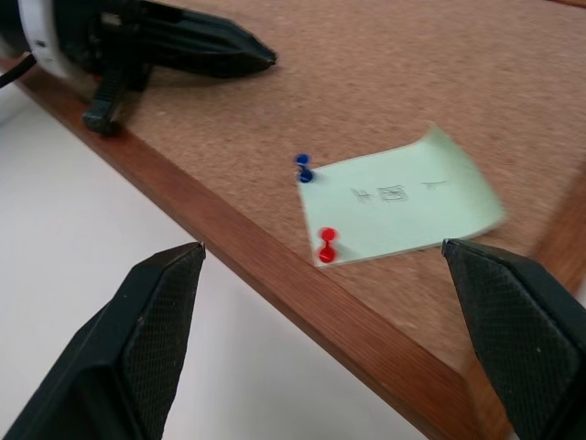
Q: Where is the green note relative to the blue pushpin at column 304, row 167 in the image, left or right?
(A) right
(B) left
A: (A) right
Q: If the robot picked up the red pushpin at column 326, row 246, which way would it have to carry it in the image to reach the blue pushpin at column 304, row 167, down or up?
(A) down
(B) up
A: (B) up
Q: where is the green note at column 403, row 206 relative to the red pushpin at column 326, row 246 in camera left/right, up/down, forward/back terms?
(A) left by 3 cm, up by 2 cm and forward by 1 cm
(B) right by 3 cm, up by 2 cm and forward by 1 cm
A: (B) right by 3 cm, up by 2 cm and forward by 1 cm
